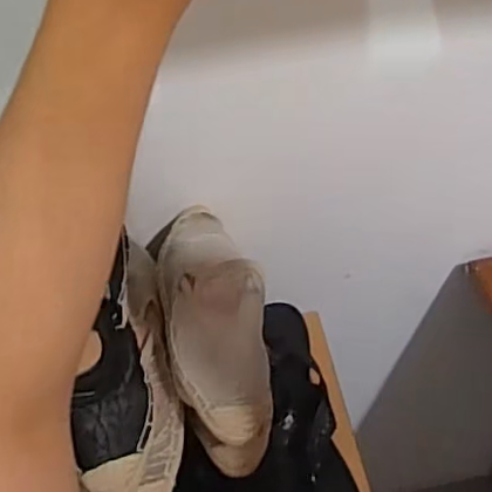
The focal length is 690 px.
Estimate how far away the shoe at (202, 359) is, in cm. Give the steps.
Edges: (195, 206), (245, 475)
True size parallel to the image plane: about 27.7 cm
Apparent size = sqrt((245 - 195)^2 + (475 - 206)^2) = 274 px
Depth = focal length * true size / apparent size = 690 * 27.7 / 274 = 69.8 cm
